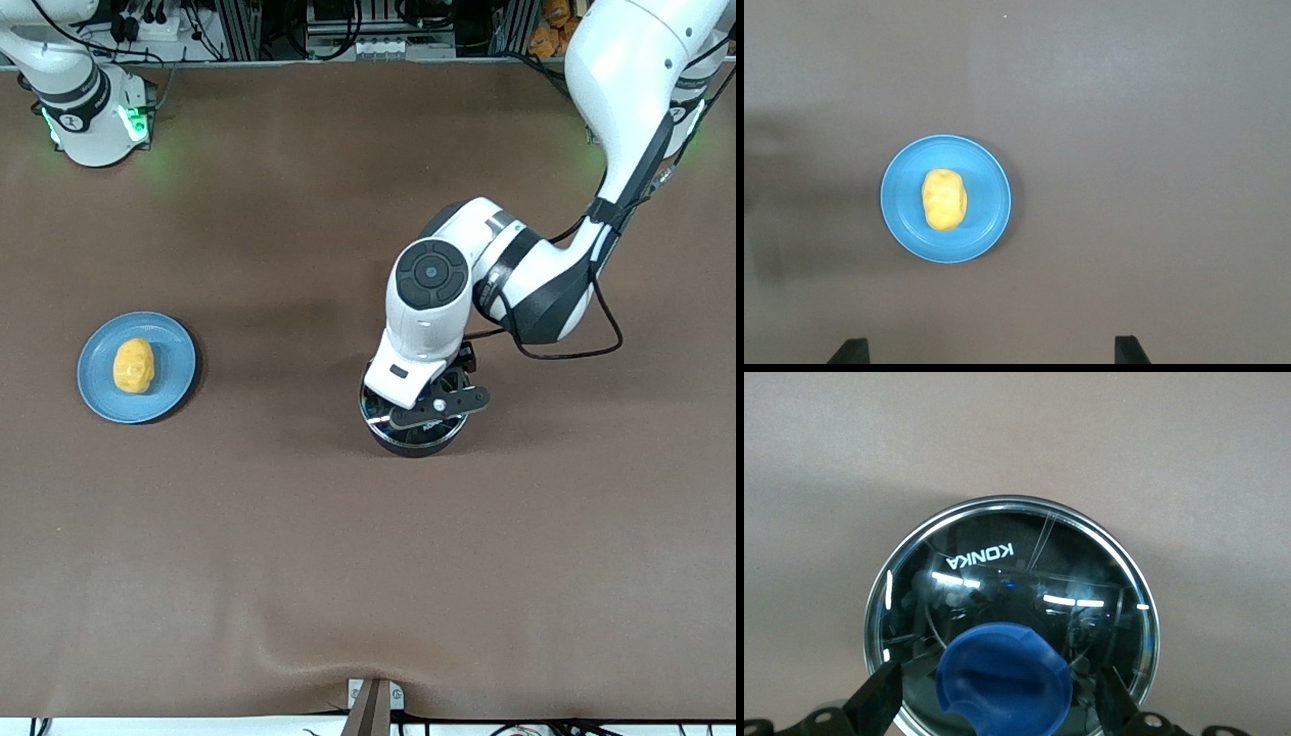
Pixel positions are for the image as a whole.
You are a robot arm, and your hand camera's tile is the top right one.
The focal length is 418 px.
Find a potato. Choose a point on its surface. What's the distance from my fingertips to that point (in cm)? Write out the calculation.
Where the fingertips would meet: pixel (992, 344), depth ≈ 16.4 cm
Potato: pixel (943, 198), depth ≈ 59.4 cm
Ahead = object depth - fingertip depth = 59.4 - 16.4 = 43.0 cm
Right of the fingertips ≈ -9.8 cm
Down from the fingertips ≈ -5.1 cm
Distance = √(ahead² + right² + down²) = √(43.0² + (-9.8)² + (-5.1)²) = 44.4 cm
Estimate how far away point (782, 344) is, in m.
0.703
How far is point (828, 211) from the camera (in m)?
0.659
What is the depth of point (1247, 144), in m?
0.625
